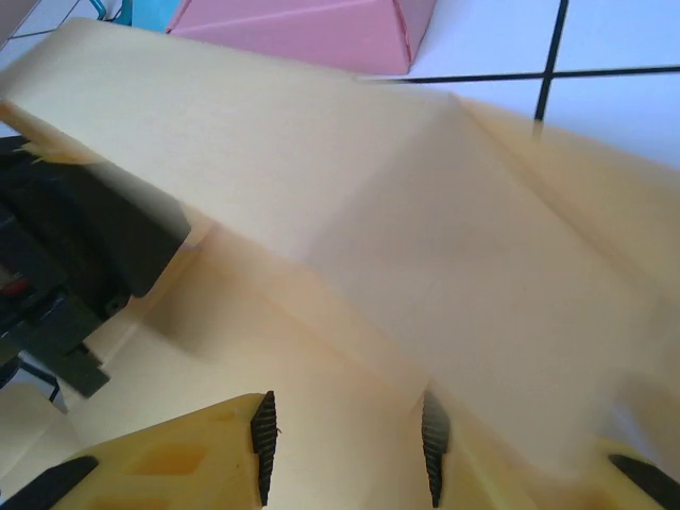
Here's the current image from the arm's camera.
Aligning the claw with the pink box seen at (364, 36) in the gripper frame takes 1.0 centimeters right and 7.9 centimeters up.
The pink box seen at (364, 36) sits 18.6 centimeters from the gripper's fingertips.
